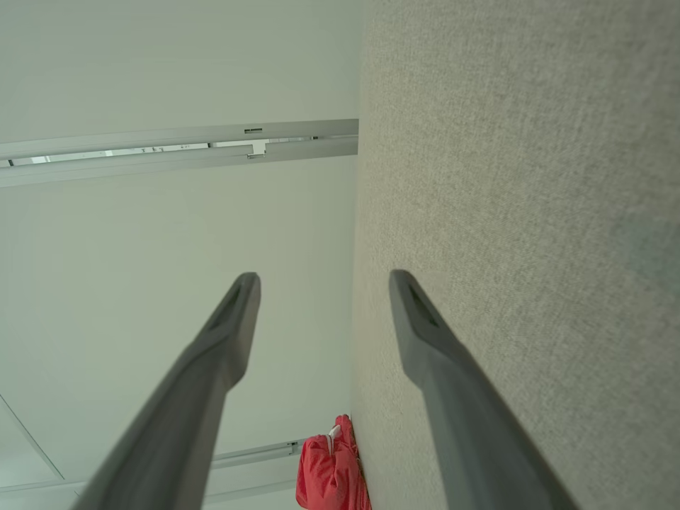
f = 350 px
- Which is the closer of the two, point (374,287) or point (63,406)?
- point (374,287)
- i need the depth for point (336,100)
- 64.3 centimeters
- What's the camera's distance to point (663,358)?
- 10.3 centimeters
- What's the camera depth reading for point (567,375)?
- 13.6 centimeters
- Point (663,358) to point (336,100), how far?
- 63.3 centimeters
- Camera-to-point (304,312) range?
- 85.4 centimeters
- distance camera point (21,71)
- 47.8 centimeters
